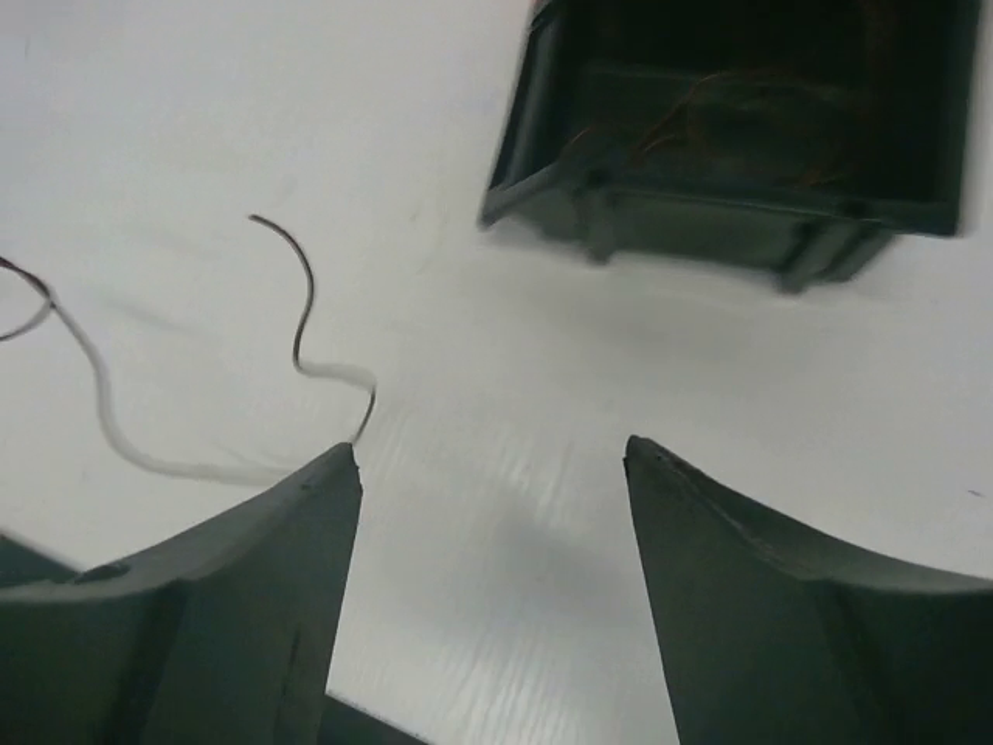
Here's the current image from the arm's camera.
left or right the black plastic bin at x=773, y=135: right
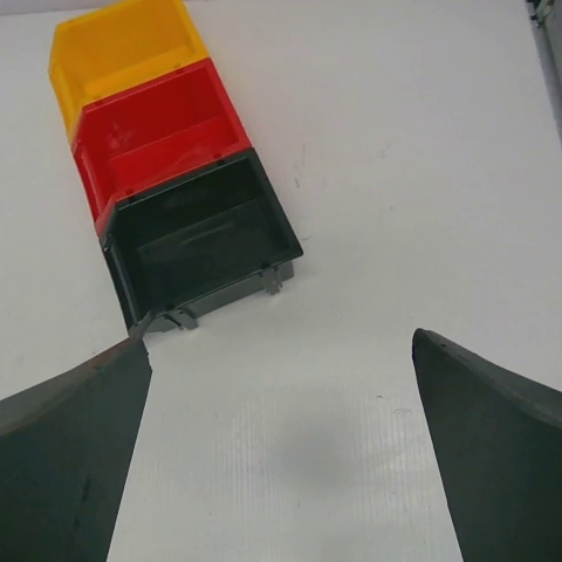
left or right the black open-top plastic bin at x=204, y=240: left
